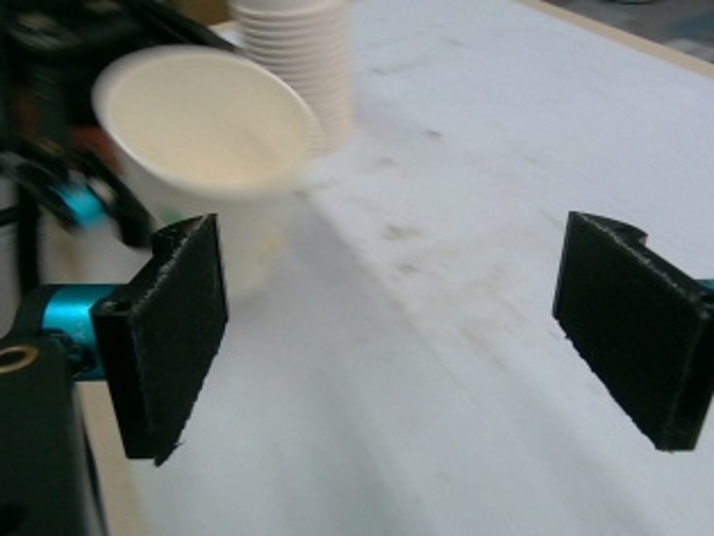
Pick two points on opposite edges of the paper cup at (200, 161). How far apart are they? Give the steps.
Real size ≈ 7.2 cm
Opposite edges: (151, 210), (283, 82)
Size in the image = √((283 − 151)² + (210 − 82)²) = 184 px
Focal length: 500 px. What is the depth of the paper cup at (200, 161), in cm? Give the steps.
Distance = focal length × real size ÷ size in the image = 500 × 7.2 ÷ 184 = 19.6 cm
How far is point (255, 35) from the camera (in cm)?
30.5
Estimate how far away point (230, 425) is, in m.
0.22
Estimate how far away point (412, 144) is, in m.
0.37
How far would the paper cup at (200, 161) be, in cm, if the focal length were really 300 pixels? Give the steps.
Distance = focal length × real size ÷ size in the image = 300 × 7.2 ÷ 184 = 11.7 cm
